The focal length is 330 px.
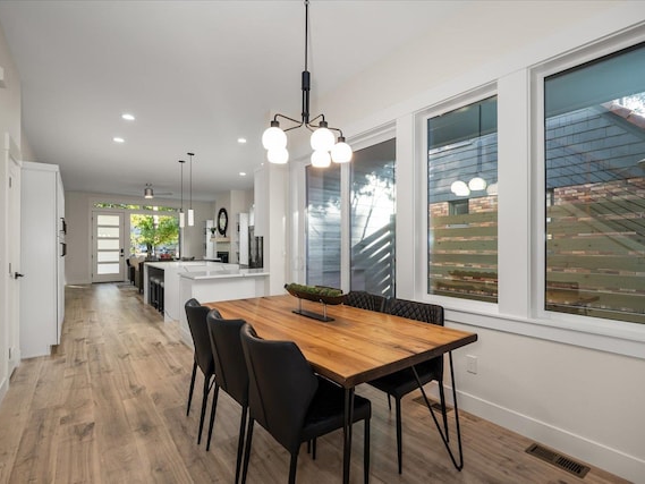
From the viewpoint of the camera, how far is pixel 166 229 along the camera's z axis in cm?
1183

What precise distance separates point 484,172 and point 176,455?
2707 millimetres

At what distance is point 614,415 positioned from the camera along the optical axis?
5.45 feet

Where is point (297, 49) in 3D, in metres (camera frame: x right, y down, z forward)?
(-0.21, -1.71, 2.95)

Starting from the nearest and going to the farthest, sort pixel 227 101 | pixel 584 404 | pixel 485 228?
pixel 584 404 < pixel 485 228 < pixel 227 101

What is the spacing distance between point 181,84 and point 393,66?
7.29 feet

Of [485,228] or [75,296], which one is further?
[75,296]

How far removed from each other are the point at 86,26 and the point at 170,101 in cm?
134

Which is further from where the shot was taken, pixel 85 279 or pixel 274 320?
pixel 85 279

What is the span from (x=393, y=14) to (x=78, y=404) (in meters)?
3.82

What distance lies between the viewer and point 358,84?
10.9 feet

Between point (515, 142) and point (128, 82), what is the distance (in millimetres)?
3698

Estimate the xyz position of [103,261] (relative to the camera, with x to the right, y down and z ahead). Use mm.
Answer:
(-6941, 616, 10877)

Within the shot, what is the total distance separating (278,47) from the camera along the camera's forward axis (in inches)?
115

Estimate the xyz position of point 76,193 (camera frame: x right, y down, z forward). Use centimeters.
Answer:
(-745, -148, 1042)

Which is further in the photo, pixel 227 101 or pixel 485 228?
pixel 227 101

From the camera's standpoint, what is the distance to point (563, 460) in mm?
1777

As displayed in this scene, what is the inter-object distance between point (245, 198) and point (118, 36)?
7495 mm

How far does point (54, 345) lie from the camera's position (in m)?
4.08

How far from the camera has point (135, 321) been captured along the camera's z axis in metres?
5.43

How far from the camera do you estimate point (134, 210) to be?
1132 centimetres

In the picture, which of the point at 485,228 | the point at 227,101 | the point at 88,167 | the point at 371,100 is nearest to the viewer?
the point at 485,228

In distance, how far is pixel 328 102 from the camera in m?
3.80
